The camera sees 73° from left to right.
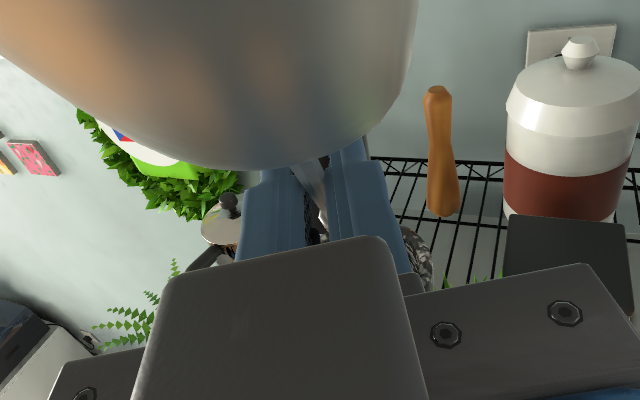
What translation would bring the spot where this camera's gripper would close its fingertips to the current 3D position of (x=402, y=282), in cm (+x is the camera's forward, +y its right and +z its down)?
(-7.1, 1.7, 3.2)

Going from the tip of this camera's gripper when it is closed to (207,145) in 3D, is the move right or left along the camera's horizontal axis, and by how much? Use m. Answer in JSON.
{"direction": "left", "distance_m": 0.019}

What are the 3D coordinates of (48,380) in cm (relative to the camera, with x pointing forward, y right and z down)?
(206.3, -129.3, 86.0)

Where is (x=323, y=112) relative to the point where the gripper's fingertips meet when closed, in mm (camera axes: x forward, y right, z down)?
(-86, 2, 1)

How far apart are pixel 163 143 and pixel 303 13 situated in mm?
39

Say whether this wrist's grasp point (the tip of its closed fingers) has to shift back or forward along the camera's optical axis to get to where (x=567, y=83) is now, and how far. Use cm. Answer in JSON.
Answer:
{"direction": "forward", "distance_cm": 18.1}

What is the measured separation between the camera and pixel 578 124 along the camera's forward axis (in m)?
0.330

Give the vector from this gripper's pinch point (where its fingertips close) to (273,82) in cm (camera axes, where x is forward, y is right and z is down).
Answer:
(-9.9, -0.5, -0.1)

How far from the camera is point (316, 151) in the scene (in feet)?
0.293

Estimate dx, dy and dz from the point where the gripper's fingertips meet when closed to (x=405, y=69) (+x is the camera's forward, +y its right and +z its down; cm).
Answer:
(-8.4, 1.6, -0.7)

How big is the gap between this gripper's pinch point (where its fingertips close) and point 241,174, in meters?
0.718

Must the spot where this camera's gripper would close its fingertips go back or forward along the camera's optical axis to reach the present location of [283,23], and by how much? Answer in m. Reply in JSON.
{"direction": "back", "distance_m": 0.109}

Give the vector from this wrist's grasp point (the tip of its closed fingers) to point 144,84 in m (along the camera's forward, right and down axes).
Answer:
(-0.103, -0.021, 0.001)

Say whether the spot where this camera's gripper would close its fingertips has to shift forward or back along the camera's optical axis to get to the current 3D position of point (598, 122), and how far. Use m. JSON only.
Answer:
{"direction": "forward", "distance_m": 0.169}

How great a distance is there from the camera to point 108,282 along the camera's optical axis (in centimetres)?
155.0

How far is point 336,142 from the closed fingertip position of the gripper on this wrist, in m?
0.070

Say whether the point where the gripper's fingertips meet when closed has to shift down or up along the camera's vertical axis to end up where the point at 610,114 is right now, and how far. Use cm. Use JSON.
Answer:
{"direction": "up", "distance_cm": 4.9}

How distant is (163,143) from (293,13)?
0.038 m

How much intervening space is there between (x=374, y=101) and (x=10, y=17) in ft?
0.171

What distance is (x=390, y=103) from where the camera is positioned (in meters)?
0.082
